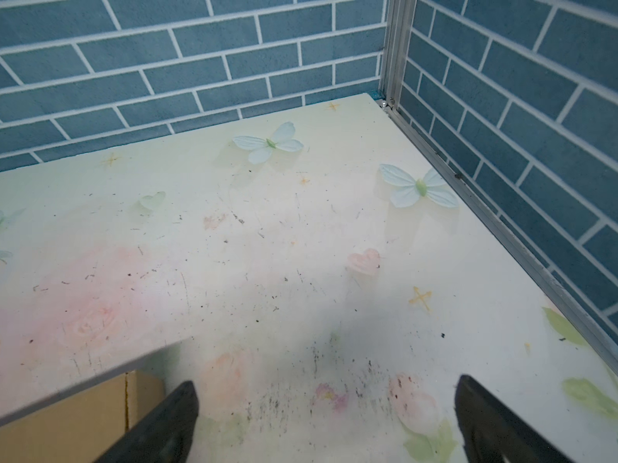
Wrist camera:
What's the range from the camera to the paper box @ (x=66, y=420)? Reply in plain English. Measured from the camera, the paper box @ (x=66, y=420) is 19.1 cm away.
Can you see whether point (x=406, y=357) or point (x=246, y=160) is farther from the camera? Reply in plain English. Checking point (x=406, y=357) against point (x=246, y=160), the farther from the camera turns out to be point (x=246, y=160).
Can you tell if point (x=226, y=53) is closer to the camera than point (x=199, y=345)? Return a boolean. False
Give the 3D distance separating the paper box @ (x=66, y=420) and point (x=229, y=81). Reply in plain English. Between the paper box @ (x=66, y=420) and point (x=229, y=81), the distance is 46.7 cm.
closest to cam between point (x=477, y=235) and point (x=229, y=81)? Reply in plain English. Point (x=477, y=235) and point (x=229, y=81) differ in depth, and the closer of them is point (x=477, y=235).
